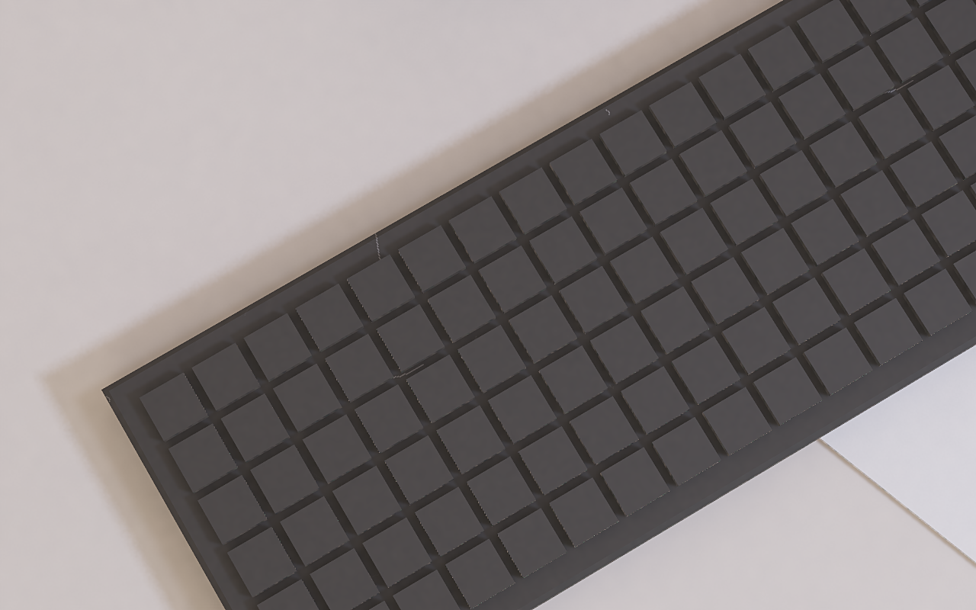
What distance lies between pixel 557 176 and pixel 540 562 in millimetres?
125

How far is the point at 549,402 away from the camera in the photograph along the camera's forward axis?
695mm

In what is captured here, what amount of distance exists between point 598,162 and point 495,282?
0.171ft

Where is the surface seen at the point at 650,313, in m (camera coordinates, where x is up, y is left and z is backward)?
(-0.003, -0.052, -0.698)

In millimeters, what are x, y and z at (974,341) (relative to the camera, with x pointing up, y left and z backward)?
(-12, -157, -701)

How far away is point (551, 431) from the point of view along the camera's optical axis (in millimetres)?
694

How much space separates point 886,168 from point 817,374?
7.3 centimetres

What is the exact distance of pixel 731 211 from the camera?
705 millimetres

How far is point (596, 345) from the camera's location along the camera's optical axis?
0.696 meters

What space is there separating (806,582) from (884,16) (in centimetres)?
18.8

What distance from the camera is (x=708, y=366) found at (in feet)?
2.280

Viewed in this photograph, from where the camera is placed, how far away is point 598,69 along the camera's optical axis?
734 millimetres

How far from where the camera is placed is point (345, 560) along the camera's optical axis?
68.2 centimetres

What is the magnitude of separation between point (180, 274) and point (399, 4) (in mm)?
118

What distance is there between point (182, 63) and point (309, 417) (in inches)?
5.22

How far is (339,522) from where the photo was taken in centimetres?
68.8

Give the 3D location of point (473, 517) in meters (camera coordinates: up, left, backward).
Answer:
(-0.067, 0.004, -0.685)

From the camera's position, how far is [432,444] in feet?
2.262
